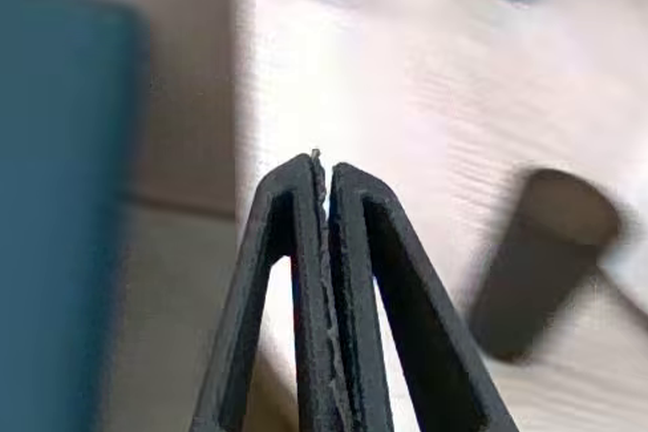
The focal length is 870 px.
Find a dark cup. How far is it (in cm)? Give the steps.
Location: (557, 247)
Edges: (499, 240), (573, 293)
Size in pixels = √((573 − 499)² + (293 − 240)²) = 91 px
Physical size ≈ 5.3 cm
Depth = focal length × physical size / size in pixels = 870 × 5.3 / 91 = 50.7 cm
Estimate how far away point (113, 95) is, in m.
1.228
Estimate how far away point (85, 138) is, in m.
1.131
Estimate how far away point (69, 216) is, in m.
1.006
